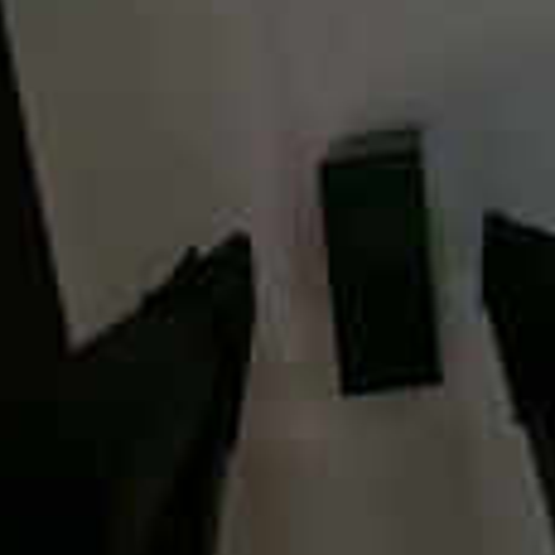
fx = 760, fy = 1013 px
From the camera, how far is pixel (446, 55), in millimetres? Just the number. 169
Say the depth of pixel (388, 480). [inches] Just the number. 7.6
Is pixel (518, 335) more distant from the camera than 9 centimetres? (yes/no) yes
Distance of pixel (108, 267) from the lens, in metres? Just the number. 0.193
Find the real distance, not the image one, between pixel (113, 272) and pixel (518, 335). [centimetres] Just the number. 10.6
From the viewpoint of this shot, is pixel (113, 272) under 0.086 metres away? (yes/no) no
